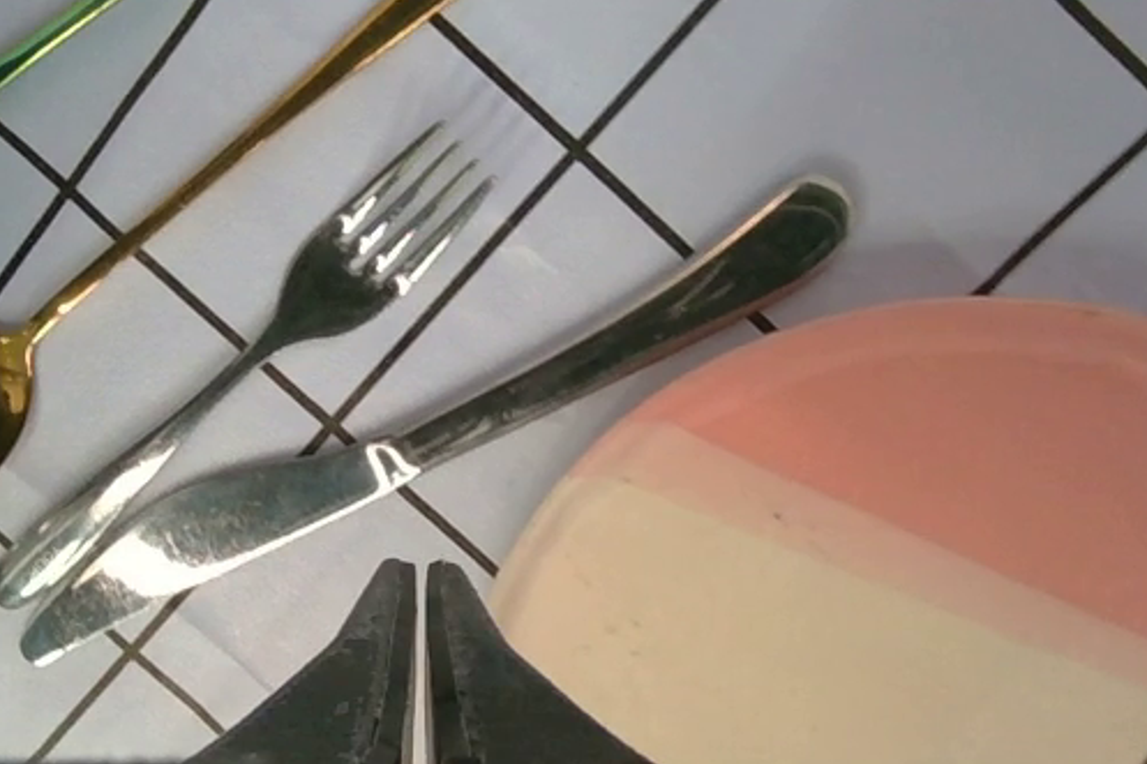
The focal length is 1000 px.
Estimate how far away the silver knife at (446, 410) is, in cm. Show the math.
Physical span ≈ 21.6 cm
Edges: (35, 615), (850, 211)
Apparent span = √((850 - 35)² + (615 - 211)²) = 910 px
Distance from the camera = focal length · physical span / apparent span = 1000 · 21.6 / 910 = 23.7 cm
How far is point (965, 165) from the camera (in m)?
0.201
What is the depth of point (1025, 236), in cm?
20.2
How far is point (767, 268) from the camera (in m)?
0.209
